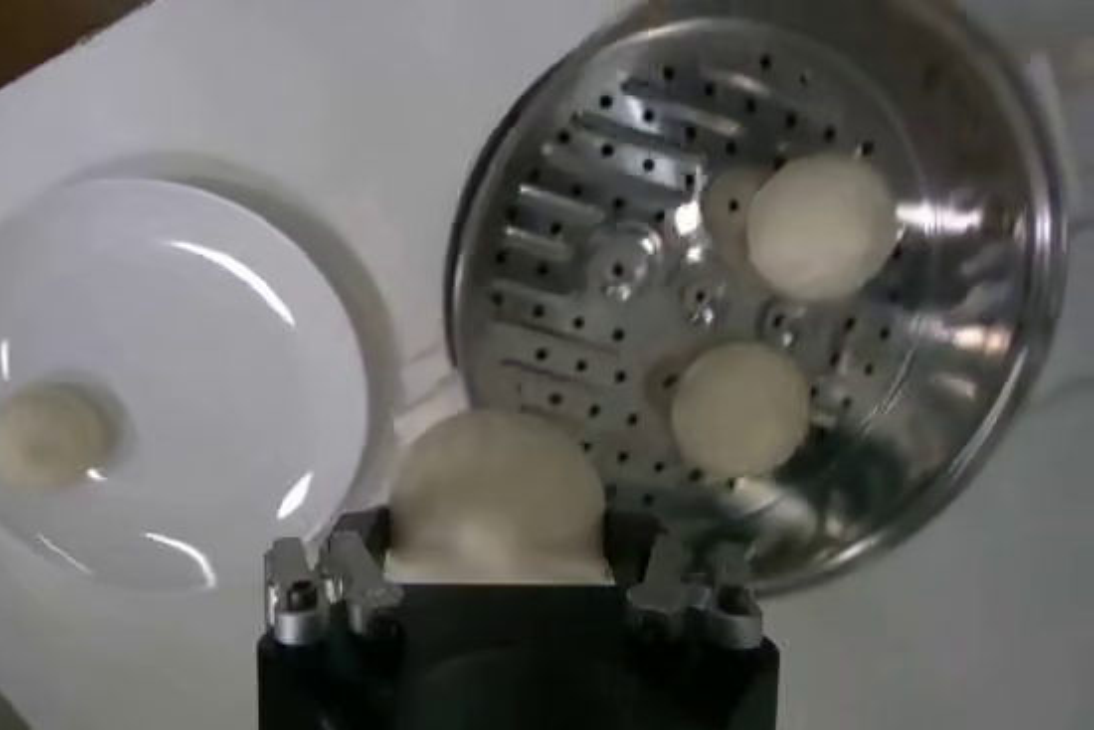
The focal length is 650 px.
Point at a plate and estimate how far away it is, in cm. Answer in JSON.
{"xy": [136, 293], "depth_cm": 48.1}
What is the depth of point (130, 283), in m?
0.478
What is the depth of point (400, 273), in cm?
49.9
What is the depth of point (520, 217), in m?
0.353
